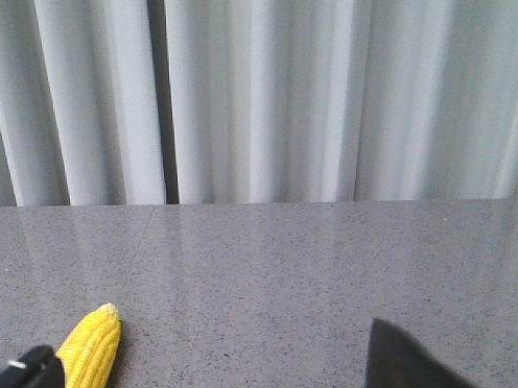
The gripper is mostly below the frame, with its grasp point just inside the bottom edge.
Prompt: How far is the corn beyond where the jaws currently end, along the gripper axis? Tell me briefly.
Response: Approx. 0.267 metres.

Prompt: Determine the left-right offset of the corn from the fingertips. Tell me briefly.
Response: Close to 0.105 metres left.

